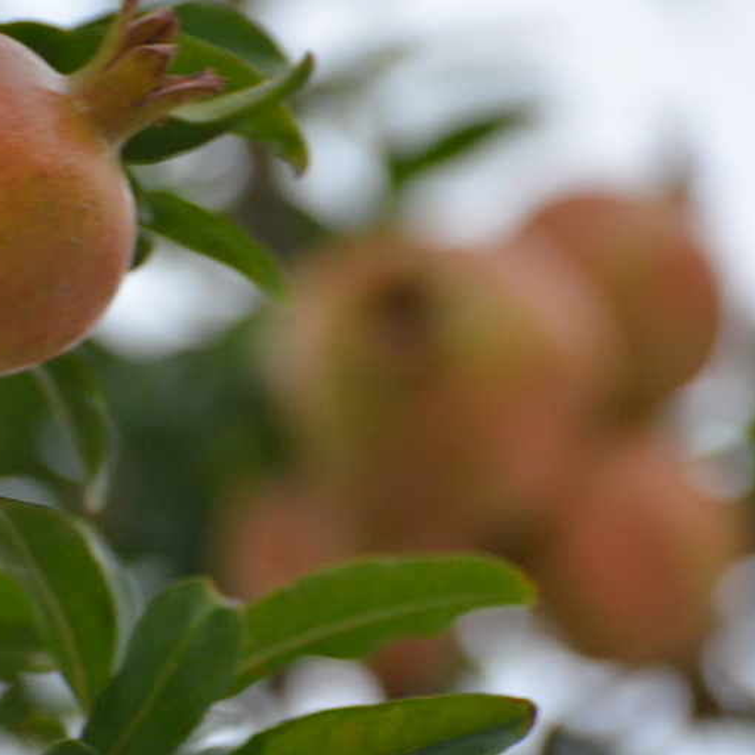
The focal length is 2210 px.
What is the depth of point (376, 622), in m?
0.53
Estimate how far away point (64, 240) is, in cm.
40.3
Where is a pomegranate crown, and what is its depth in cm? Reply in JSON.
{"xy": [136, 73], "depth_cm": 41.2}
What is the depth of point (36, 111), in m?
0.41
